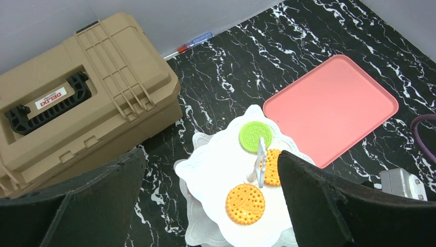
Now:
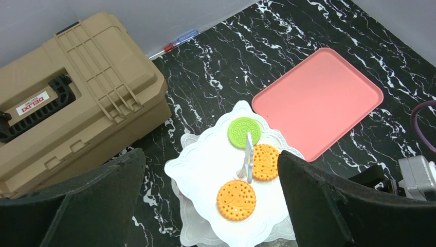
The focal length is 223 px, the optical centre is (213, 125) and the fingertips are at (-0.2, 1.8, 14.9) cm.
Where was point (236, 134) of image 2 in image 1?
[247, 138]
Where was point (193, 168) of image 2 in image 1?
[203, 169]
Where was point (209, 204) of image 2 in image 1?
[218, 207]
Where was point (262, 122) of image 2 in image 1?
[274, 127]
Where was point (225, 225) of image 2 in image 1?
[234, 228]
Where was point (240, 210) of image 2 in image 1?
[249, 214]
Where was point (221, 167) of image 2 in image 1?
[231, 170]
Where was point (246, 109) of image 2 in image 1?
[257, 114]
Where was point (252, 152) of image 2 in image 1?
[265, 157]
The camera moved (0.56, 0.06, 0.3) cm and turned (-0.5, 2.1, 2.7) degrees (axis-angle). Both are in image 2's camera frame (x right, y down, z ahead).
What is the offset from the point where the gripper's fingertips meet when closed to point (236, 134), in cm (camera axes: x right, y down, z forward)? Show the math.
Same point in image 1: (247, 138)
Lens distortion: small
Corrected for the turn = (247, 138) rotated by (0.5, -2.1, -2.7) degrees = (239, 135)
Shift in x = 239 - 236 = 3 px, too small to triangulate
Estimated depth ≈ 30.1 cm
Right of the camera = (x - centre x) · depth / focal length = (236 - 213) · 30.1 / 223 = 3.1 cm
Down from the camera = (y - centre y) · depth / focal length = (134 - 125) · 30.1 / 223 = 1.2 cm
From the fingertips = (right, down, depth) - fingertips = (3.1, 1.2, 30.1) - (-0.2, 1.8, 14.9) = (3.3, -0.6, 15.2) cm
Would the fingertips close on that exact spot? no
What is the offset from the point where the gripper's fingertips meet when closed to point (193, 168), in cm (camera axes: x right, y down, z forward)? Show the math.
Same point in image 1: (203, 169)
Lens distortion: small
Corrected for the turn = (203, 169) rotated by (0.5, -2.1, -2.7) degrees = (197, 168)
Shift in x = 197 - 193 = 4 px, too small to triangulate
Estimated depth ≈ 28.7 cm
Right of the camera ≈ -2.7 cm
Down from the camera ≈ 5.4 cm
From the fingertips = (right, down, depth) - fingertips = (-2.7, 5.4, 28.7) - (-0.2, 1.8, 14.9) = (-2.5, 3.6, 13.8) cm
Would the fingertips close on that exact spot? no
